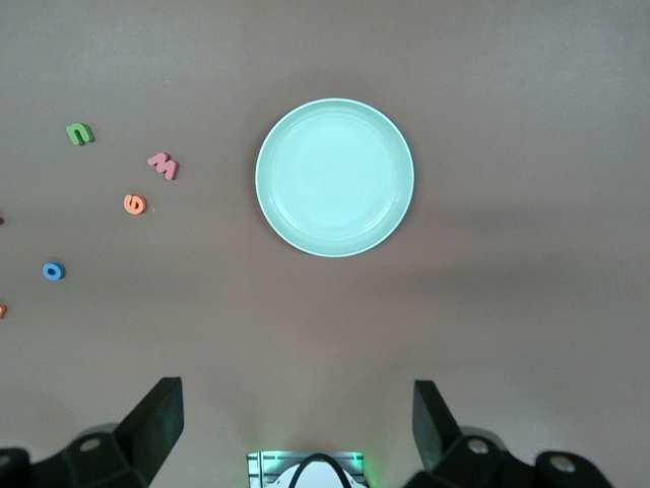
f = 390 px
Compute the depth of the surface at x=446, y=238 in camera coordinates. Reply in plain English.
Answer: About 0.543 m.
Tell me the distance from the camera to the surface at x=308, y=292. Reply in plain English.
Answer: The surface at x=308, y=292 sits about 0.566 m away.
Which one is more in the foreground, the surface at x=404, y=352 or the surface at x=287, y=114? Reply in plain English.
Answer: The surface at x=287, y=114 is in front.
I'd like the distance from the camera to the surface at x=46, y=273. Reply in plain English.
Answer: Roughly 0.545 m.
